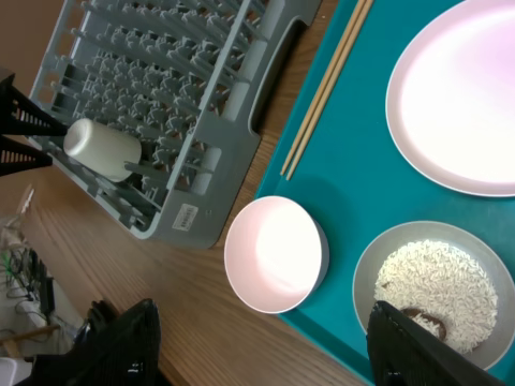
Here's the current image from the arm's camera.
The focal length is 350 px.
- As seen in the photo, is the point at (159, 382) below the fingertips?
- Yes
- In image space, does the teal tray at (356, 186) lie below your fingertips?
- No
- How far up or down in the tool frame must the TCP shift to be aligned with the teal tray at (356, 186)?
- Down by 7.7 cm
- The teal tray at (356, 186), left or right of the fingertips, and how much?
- Right by 9.9 cm
